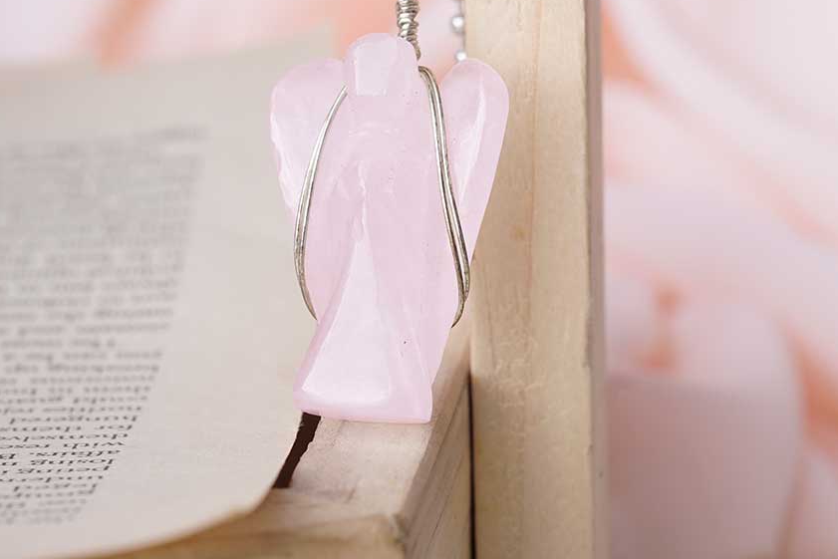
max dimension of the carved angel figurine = 0.035 m.
